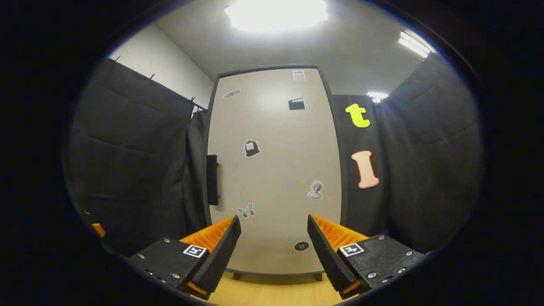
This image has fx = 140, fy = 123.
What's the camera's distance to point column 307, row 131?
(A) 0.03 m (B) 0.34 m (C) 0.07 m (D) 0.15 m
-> (B)
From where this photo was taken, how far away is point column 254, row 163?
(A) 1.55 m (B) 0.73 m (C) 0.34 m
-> (C)
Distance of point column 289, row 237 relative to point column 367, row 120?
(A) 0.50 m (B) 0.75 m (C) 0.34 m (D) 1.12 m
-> (D)
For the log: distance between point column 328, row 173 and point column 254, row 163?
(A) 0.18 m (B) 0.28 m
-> (A)
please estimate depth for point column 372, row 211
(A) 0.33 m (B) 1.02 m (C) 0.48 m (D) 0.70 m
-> (D)
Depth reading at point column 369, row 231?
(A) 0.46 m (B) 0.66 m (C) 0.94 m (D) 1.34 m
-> (B)
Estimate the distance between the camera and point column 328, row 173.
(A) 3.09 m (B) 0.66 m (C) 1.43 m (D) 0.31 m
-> (D)
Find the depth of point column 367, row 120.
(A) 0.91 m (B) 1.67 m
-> (A)
